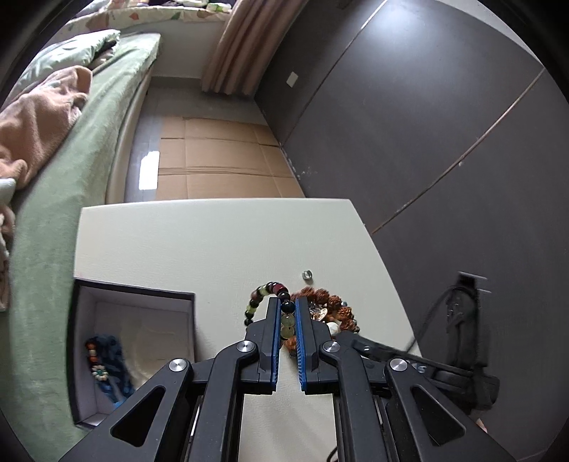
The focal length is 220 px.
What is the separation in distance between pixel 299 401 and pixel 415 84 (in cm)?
88.5

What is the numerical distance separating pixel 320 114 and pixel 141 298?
3.416 feet

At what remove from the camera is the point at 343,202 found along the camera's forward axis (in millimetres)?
390

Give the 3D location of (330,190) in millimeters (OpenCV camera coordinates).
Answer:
(190, -244, 917)

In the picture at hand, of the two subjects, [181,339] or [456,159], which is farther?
[456,159]

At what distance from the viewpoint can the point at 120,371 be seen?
4.59 inches

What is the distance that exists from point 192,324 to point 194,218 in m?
0.144

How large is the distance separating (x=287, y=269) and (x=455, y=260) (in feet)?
1.798

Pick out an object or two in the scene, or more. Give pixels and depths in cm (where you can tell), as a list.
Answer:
- open black box (135,295): 13.3 cm
- green bed (71,160)
- white table (213,241): 24.1 cm

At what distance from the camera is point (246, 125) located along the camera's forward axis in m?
1.180

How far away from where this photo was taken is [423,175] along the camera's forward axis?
22.06 inches

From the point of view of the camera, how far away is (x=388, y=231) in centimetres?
70.1

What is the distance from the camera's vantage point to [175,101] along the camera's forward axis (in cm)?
102.4

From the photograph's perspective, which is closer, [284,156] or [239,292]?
[239,292]

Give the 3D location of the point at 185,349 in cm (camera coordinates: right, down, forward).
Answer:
(-9.2, 9.4, 16.8)

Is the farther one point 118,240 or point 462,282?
point 118,240

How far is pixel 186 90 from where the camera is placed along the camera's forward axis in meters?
1.126

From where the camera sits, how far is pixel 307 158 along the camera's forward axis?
1.016 m
